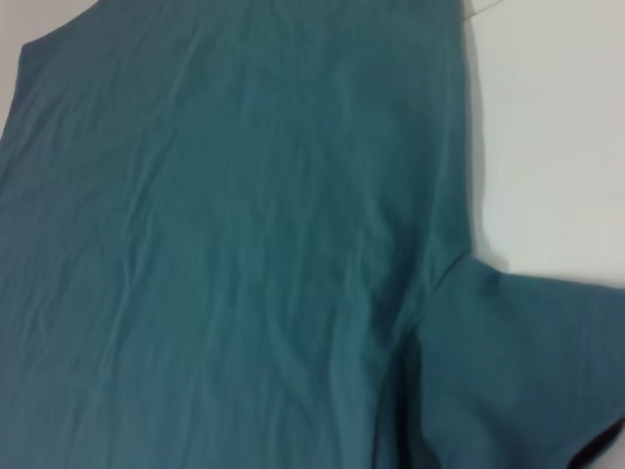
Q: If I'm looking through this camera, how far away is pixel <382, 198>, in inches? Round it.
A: The camera is 12 inches from pixel <382, 198>.
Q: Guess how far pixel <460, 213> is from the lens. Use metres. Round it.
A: It's roughly 0.27 metres from the lens.
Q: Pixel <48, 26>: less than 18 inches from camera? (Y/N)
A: N
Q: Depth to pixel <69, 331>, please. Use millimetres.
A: That's 417 millimetres.
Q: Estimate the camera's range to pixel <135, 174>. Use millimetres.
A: Looks like 461 millimetres.
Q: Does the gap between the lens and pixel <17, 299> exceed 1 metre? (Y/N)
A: N
